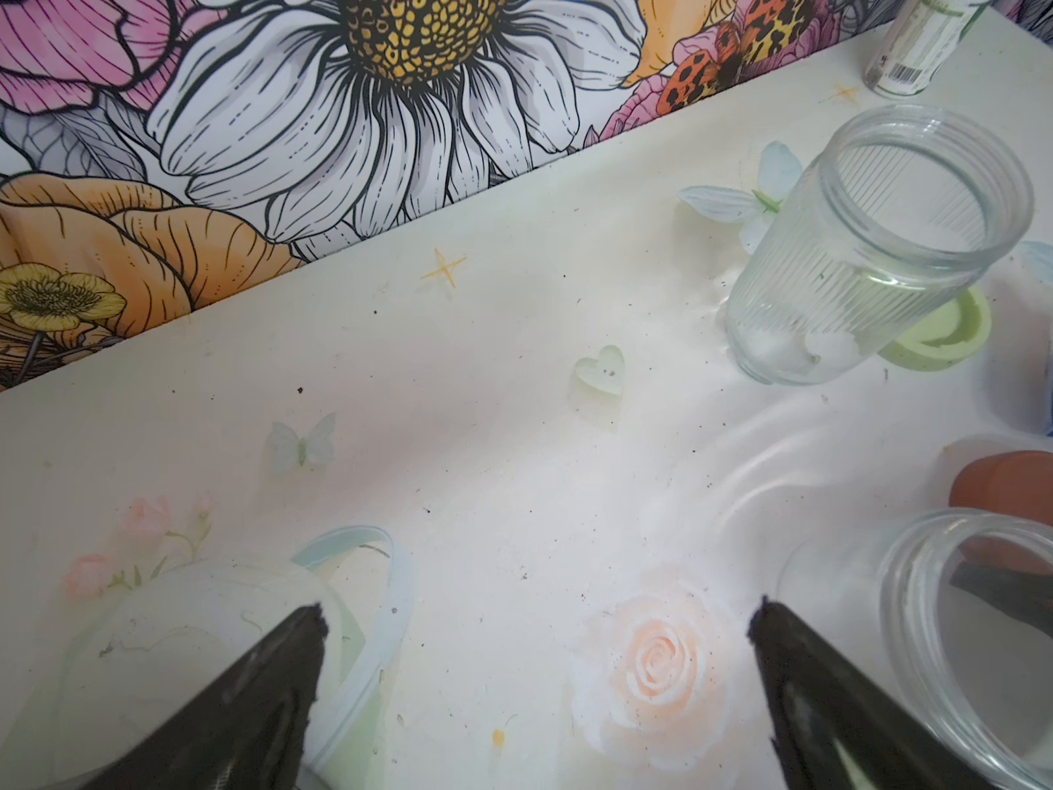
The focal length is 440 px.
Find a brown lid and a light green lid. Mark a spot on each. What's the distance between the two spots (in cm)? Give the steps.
Brown lid: pixel (1029, 484), depth ≈ 24.4 cm
Light green lid: pixel (946, 338), depth ≈ 29.0 cm
Difference across the image ≈ 8.0 cm
Depth difference = 29.0 − 24.4 = 4.6 cm
Straight-line distance = √(difference across the image² + depth difference²) = √(8.0² + 4.6²) = 9.2 cm
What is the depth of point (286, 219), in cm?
30.6
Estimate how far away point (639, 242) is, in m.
0.336
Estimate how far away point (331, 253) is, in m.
0.334
